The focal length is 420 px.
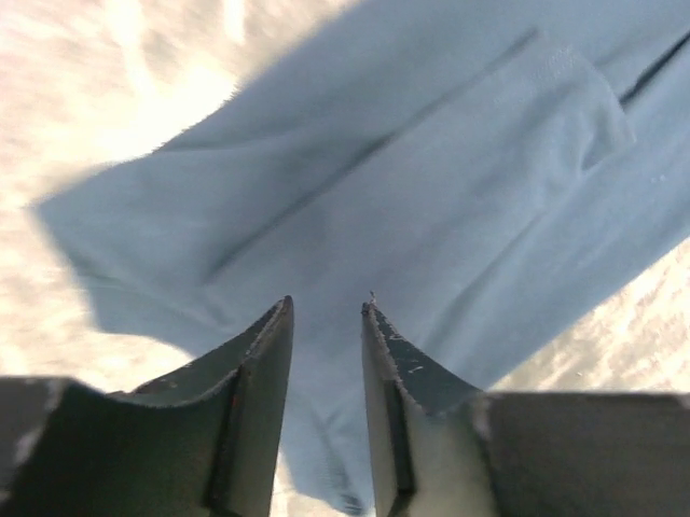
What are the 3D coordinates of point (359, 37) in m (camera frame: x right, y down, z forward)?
(0.008, -0.105, 0.197)

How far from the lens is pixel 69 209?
194 mm

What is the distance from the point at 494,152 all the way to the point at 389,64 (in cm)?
7.4

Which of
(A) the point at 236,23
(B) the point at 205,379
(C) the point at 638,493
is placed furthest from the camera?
(A) the point at 236,23

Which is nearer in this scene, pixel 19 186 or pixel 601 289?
pixel 19 186

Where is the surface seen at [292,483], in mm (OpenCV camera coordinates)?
(-32, 141, 267)

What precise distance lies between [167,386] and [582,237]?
0.250 meters

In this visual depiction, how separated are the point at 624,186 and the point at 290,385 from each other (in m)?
0.228

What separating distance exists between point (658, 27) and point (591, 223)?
0.108 m

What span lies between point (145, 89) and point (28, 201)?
7.4cm

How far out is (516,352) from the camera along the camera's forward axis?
0.889 feet

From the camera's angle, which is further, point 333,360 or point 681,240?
point 681,240

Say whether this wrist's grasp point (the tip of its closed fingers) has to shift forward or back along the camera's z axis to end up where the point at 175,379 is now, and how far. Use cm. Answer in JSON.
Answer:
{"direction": "back", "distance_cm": 7.0}

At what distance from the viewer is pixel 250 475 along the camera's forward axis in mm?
81

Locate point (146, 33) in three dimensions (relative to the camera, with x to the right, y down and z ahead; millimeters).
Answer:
(-85, -98, 180)

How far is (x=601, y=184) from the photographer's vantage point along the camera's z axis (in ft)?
0.795

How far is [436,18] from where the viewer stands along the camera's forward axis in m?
0.201

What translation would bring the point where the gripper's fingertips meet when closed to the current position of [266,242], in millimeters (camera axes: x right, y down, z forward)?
(-33, -27, 68)

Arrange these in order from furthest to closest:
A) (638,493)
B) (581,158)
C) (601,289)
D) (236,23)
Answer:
(601,289)
(581,158)
(236,23)
(638,493)

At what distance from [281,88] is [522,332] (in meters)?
0.202

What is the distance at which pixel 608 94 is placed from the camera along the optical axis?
22.9cm

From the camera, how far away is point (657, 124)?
0.240m

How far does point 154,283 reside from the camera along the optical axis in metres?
0.212

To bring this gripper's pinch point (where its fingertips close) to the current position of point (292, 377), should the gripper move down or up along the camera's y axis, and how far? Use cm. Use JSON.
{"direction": "down", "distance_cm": 5.0}

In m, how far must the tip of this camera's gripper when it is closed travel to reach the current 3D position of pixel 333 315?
0.088

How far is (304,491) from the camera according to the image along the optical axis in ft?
0.887

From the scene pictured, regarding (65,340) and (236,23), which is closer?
(236,23)
